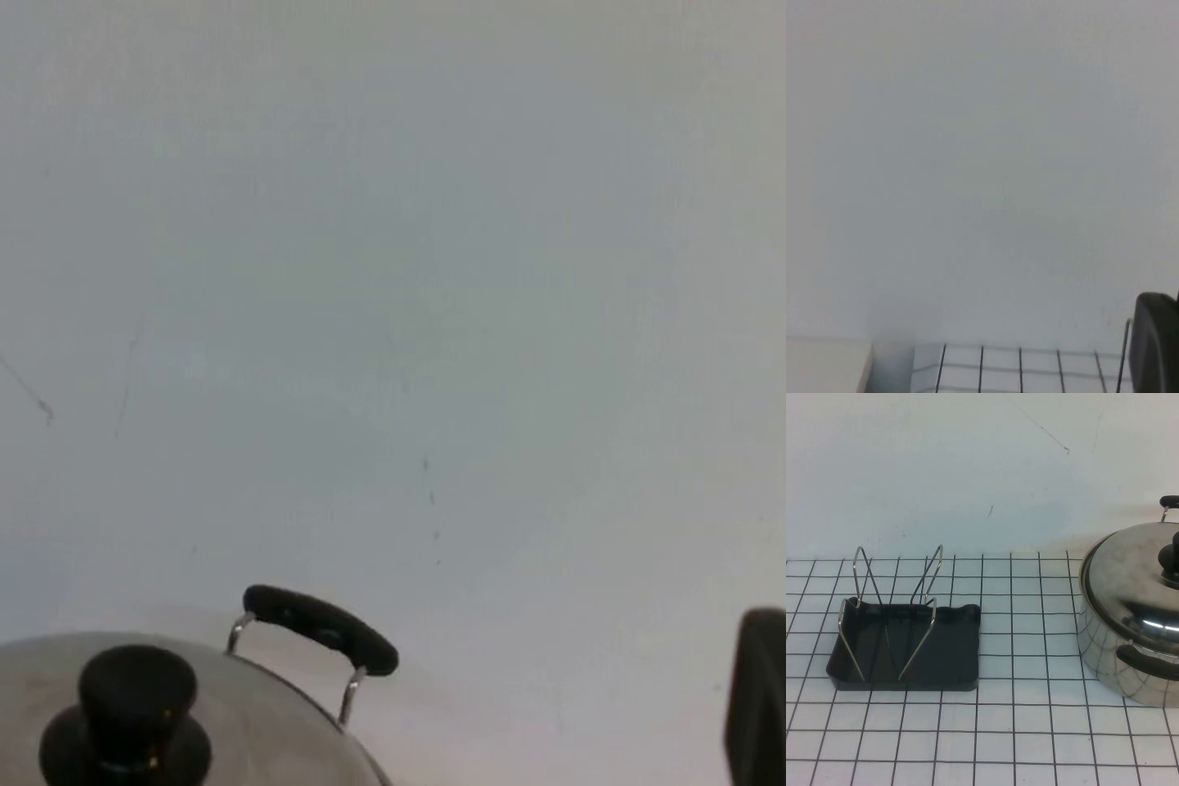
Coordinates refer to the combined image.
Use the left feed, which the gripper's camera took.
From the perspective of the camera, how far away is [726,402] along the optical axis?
1.590 feet

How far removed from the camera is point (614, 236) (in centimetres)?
46.9

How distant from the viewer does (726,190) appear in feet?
1.520

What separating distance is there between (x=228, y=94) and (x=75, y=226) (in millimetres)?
97

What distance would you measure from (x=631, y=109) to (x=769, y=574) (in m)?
0.244

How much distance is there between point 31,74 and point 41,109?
0.60 inches

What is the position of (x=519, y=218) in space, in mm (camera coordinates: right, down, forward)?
(60, -82, 470)

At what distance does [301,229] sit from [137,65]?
0.102m

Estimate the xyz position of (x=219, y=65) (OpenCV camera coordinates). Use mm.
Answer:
(-78, -148, 458)

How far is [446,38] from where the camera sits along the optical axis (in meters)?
0.454

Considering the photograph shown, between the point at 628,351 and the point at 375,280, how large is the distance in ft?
0.416

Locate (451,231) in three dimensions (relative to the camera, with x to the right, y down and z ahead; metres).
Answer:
(0.028, -0.077, 0.473)

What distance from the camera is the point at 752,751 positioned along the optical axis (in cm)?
10.7

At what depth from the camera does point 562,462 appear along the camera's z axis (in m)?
0.498

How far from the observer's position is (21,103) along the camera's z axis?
0.464 m

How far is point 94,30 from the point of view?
1.497 feet

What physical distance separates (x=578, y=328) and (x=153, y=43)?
0.235 meters

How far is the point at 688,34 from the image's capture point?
0.449 m
